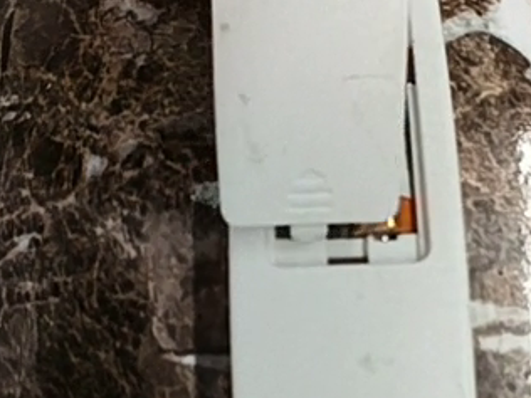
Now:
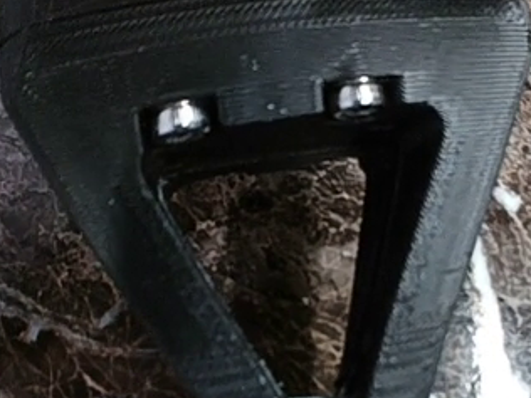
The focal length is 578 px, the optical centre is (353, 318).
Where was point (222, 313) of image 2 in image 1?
moved
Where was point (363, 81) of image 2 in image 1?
out of view
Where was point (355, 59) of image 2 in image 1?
out of view
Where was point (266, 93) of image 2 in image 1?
out of view
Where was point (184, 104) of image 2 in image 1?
out of view
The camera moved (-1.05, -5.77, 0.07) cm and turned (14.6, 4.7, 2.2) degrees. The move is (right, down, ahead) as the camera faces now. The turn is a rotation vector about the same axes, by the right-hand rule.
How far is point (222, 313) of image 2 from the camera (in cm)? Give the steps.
Same point in image 1: it moved, so can't triangulate
Depth ≈ 6.9 cm
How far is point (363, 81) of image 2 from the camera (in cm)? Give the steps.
Same point in image 1: out of view, so can't triangulate
Depth ≈ 6.3 cm
